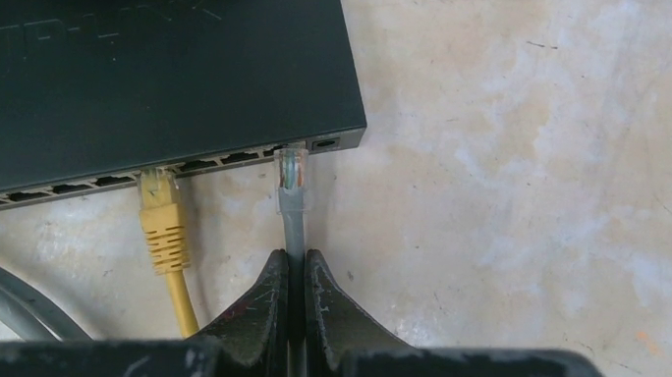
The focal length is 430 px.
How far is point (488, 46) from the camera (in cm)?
16.7
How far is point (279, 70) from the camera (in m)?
0.137
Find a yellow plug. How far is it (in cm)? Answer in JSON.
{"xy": [162, 213], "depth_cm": 13.7}
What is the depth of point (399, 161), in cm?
16.0
